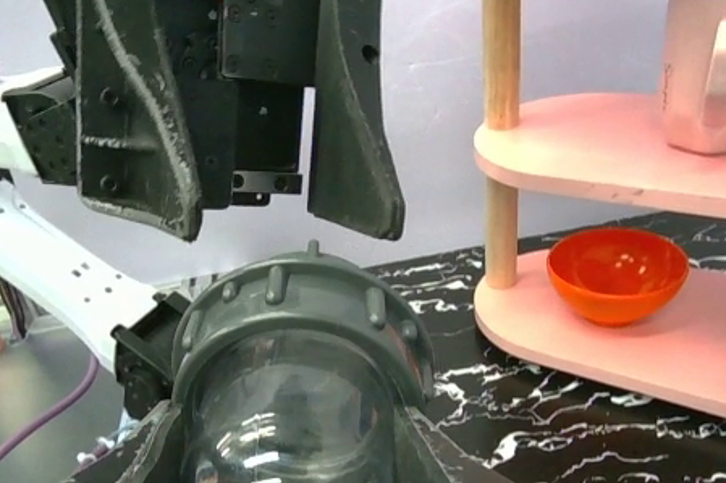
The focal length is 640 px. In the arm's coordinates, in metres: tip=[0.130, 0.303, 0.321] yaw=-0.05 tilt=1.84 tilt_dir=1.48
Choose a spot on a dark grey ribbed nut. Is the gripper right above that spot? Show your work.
Dark grey ribbed nut: pixel (303, 319)
Where the gripper would land: (293, 415)
Error right in the picture: about 0.007 m
Error up in the picture: about 0.000 m
Picture right, in the arm's axes = (cos(yaw), sin(yaw)) = (cos(-0.05), sin(-0.05)) = (0.999, -0.050)
Picture up, in the arm's axes = (-sin(yaw), cos(yaw)) = (0.050, 0.999)
Move = error right * picture right + error up * picture up = 0.007 * (0.999, -0.050) + 0.000 * (0.050, 0.999) = (0.007, 0.000) m
New position = tip + move = (0.130, 0.303) + (0.007, 0.000) = (0.137, 0.303) m
Length of the move = sqrt(0.007^2 + 0.000^2) = 0.007 m
Lined up (within 0.02 m)? 0.007 < 0.02, so yes
